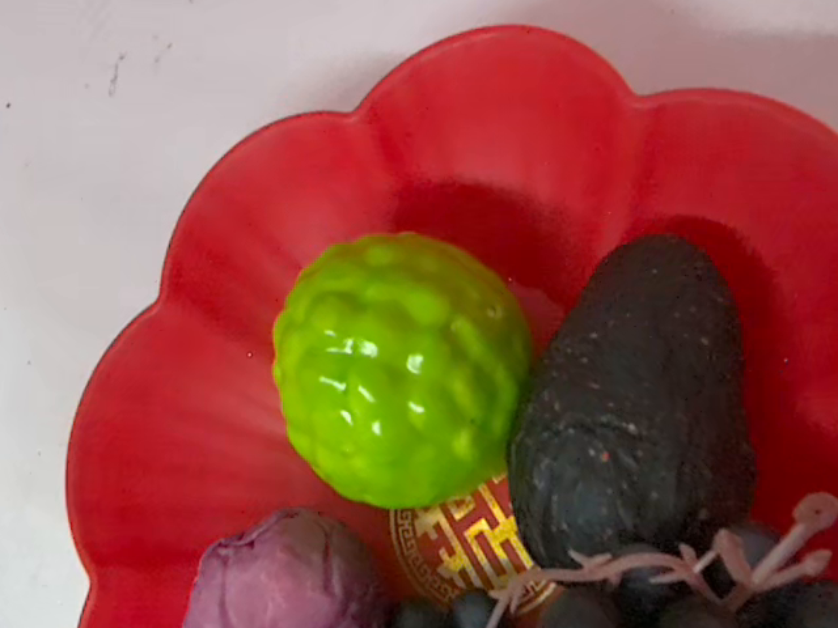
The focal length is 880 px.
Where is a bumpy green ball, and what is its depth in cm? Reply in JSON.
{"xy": [402, 327], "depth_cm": 23.8}
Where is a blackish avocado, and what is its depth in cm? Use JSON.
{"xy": [629, 442], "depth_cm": 21.1}
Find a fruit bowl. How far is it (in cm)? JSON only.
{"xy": [507, 153], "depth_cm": 28.0}
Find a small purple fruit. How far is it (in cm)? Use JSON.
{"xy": [288, 599], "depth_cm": 24.3}
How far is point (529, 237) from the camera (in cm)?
28.6
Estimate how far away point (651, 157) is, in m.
0.248
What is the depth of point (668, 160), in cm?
24.5
